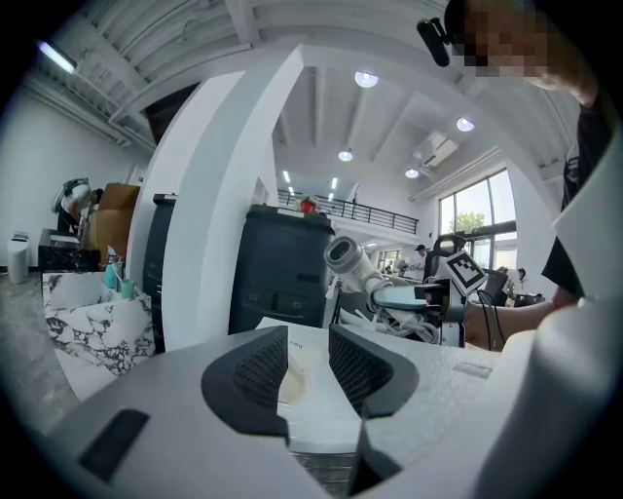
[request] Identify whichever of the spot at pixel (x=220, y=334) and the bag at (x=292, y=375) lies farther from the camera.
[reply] the spot at pixel (x=220, y=334)
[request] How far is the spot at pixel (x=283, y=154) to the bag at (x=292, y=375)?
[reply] roughly 7068 millimetres
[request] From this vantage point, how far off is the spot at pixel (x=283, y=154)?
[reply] roughly 5670 millimetres
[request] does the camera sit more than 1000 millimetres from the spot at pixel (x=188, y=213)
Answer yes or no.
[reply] no
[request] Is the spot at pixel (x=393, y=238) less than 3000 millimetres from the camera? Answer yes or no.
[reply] no
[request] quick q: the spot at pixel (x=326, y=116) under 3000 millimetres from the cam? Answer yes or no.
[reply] no
